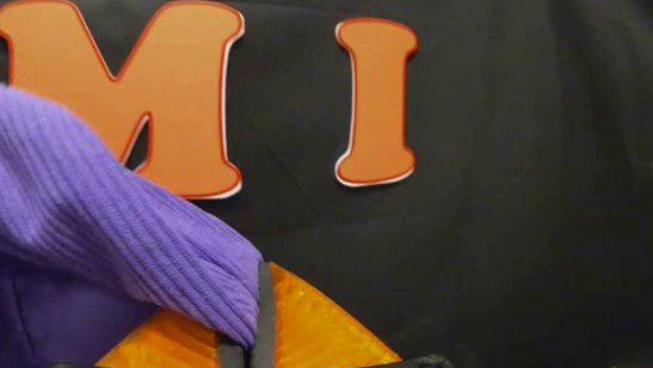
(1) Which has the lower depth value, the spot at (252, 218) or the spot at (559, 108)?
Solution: the spot at (252, 218)
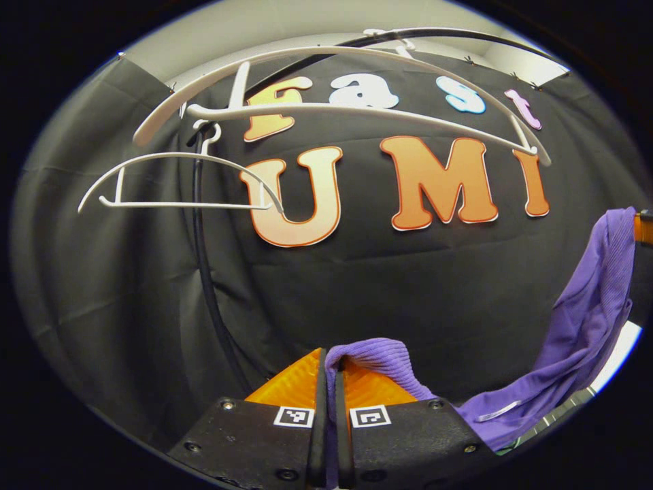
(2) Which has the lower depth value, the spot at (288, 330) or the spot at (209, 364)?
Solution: the spot at (209, 364)
